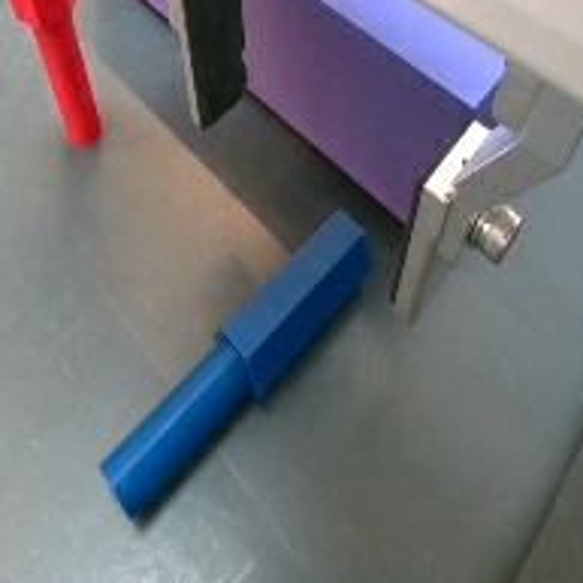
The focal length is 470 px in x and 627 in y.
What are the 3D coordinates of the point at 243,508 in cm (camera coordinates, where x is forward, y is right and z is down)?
(14.1, -1.4, 4.9)

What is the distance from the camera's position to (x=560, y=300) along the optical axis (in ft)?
0.59

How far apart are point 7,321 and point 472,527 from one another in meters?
0.16

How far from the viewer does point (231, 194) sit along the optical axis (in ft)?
0.64

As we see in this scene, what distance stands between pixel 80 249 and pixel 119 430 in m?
0.06

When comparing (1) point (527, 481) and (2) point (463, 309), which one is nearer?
(1) point (527, 481)

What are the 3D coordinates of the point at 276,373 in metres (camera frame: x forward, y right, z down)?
(0.149, -0.005, 0.019)

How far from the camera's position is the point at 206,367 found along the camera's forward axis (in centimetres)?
14.1

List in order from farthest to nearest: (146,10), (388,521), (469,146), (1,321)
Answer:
(146,10) > (1,321) > (388,521) > (469,146)

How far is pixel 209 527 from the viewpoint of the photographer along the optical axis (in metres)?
0.14

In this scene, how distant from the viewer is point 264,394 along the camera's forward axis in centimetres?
15.7

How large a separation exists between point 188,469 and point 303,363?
0.150 feet

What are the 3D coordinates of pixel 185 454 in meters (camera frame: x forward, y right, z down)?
(0.136, -0.031, 0.035)

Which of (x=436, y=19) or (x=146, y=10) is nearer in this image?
(x=436, y=19)

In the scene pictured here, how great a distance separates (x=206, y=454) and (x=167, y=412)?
2.0 cm

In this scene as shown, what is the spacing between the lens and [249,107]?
0.718ft

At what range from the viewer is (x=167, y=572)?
0.434 ft

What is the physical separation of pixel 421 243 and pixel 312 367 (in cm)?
5.8

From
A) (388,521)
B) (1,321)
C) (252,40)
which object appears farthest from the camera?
(252,40)

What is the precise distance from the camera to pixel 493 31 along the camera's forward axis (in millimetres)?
66

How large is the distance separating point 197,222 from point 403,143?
82 mm

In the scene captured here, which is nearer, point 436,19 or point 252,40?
point 436,19

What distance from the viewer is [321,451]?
0.15 metres
